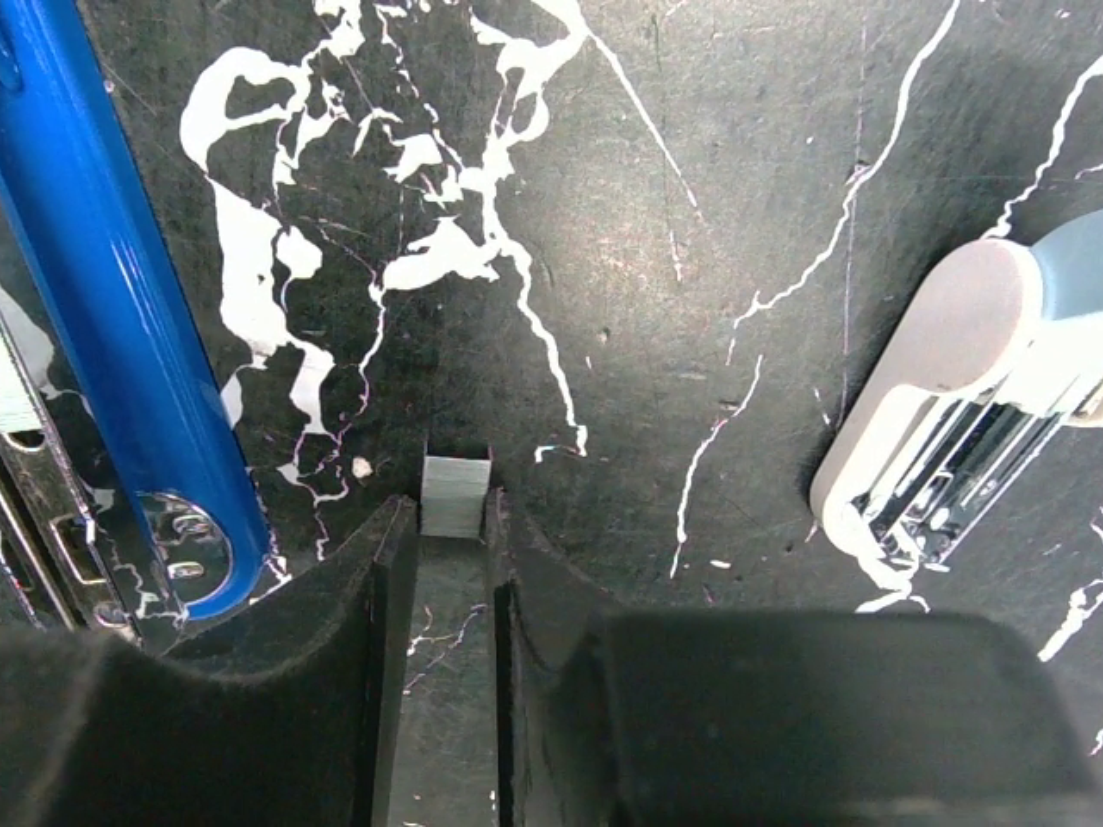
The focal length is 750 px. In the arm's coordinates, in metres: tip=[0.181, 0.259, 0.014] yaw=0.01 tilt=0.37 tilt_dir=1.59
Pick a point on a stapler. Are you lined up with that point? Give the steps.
Stapler: at (1050, 328)
Spot straight below the gripper: (446, 506)
Gap right in the image ≈ 0.090 m
Gap up in the image ≈ 0.048 m
Image right, in the arm's axes = (cos(yaw), sin(yaw)) = (cos(0.01), sin(0.01)) = (1.000, 0.010)
Image up, in the arm's axes = (-sin(yaw), cos(yaw)) = (-0.010, 1.000)
Move = gap right × image right + gap up × image up = 0.090 × (1.000, 0.010) + 0.048 × (-0.010, 1.000) = (0.090, 0.049) m
New position = tip + move = (0.181, 0.259) + (0.090, 0.049) = (0.271, 0.308) m
Distance to move = √(0.090² + 0.049²) = 0.102 m
Lined up (within 0.02 m)? 0.102 ≥ 0.02, so no
